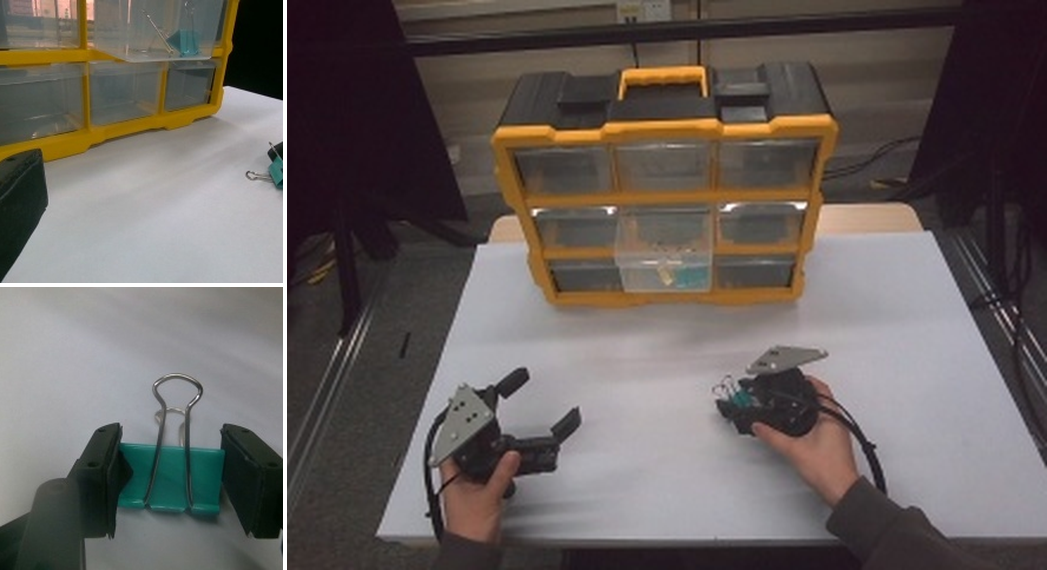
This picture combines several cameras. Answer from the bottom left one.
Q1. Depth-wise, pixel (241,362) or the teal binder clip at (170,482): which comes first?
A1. The teal binder clip at (170,482) sits closer.

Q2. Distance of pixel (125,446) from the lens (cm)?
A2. The depth is 8.9 centimetres.

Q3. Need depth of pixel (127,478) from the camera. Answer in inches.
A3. Somewhere near 3.5 inches.

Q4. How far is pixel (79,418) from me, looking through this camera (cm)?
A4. I'd estimate 13.7 centimetres.

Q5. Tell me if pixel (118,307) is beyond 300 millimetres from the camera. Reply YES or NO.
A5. NO

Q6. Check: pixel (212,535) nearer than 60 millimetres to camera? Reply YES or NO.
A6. NO

